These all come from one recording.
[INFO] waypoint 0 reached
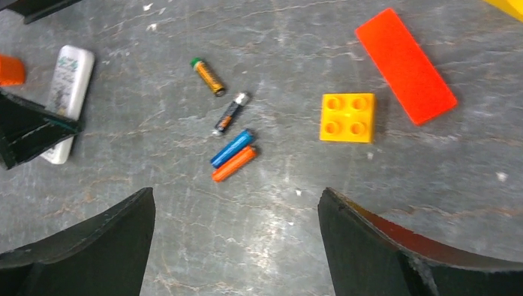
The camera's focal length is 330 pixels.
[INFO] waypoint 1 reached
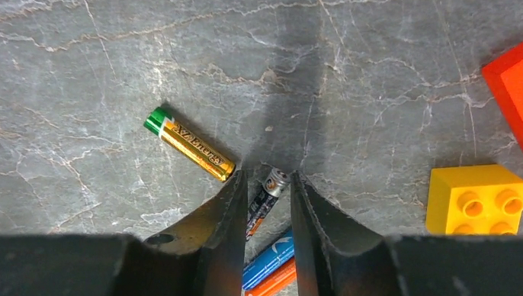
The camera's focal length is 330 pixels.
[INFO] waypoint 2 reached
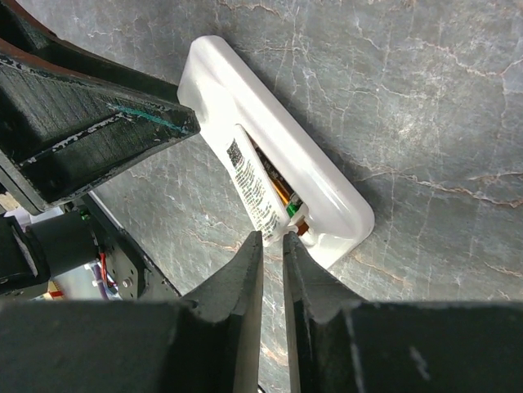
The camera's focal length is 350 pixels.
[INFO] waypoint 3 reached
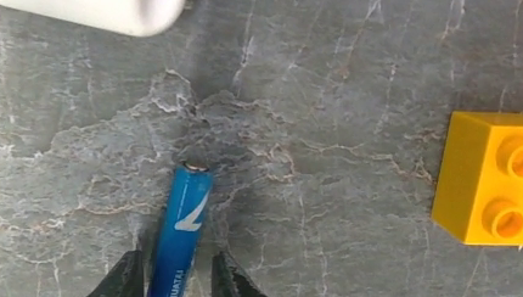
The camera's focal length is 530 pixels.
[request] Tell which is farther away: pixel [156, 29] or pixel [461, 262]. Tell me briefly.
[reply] I'd go with pixel [461, 262].
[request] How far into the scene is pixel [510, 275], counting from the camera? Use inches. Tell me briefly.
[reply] It's 6.7 inches away.
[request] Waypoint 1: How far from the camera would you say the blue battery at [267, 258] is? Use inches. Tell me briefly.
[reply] The blue battery at [267, 258] sits about 6.4 inches away.
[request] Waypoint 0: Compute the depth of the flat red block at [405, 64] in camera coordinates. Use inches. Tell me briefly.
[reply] It's about 8.2 inches away.
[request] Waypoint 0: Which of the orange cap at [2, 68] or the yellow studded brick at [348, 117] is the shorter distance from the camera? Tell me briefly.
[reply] The yellow studded brick, I think.
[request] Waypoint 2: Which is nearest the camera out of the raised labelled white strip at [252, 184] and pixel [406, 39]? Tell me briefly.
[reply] Going with pixel [406, 39].
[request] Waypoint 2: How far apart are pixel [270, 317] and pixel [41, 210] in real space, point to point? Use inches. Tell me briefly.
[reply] Straight line: 5.9 inches.
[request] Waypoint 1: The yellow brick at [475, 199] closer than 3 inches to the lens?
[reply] Nope.
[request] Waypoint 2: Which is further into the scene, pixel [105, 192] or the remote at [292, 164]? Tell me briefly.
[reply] I think pixel [105, 192].
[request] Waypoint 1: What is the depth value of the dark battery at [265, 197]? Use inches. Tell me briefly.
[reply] Approximately 5.8 inches.
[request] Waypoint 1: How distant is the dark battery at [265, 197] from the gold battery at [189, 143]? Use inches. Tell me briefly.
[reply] Straight line: 1.6 inches.
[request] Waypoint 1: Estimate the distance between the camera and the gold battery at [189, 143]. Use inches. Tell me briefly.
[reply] It's 5.5 inches away.
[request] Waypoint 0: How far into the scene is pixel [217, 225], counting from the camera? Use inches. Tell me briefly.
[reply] 10.8 inches.
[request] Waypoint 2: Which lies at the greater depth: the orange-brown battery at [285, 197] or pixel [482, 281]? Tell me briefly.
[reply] The orange-brown battery at [285, 197] is further away.
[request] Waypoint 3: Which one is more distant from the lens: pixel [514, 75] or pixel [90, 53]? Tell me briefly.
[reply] Pixel [514, 75] is further.
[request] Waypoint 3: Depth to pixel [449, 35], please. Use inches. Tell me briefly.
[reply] The depth is 5.8 inches.
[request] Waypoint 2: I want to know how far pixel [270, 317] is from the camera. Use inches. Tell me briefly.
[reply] Looks like 9.3 inches.
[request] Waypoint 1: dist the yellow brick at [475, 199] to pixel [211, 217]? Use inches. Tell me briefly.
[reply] They're about 4.2 inches apart.
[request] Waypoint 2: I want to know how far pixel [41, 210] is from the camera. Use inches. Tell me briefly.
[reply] It's about 6.5 inches away.
